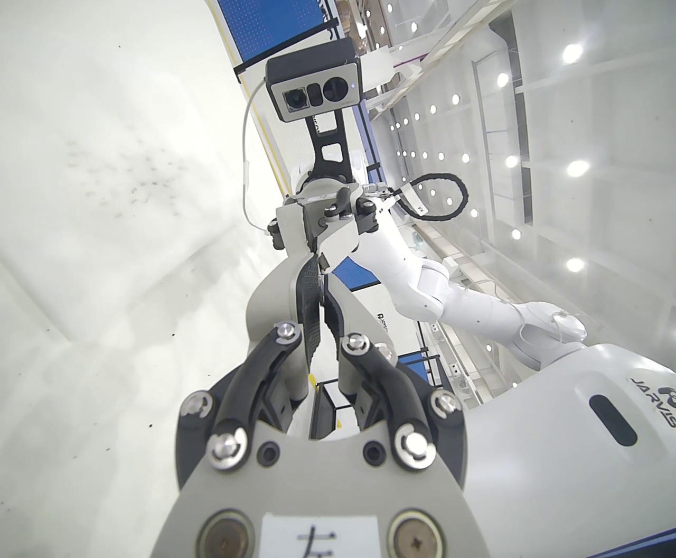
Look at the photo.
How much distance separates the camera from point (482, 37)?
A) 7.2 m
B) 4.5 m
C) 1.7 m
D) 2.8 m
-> B
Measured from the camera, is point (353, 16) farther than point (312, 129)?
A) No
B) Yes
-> B
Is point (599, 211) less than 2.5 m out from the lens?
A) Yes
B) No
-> B
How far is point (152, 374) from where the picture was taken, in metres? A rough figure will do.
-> 0.2 m.
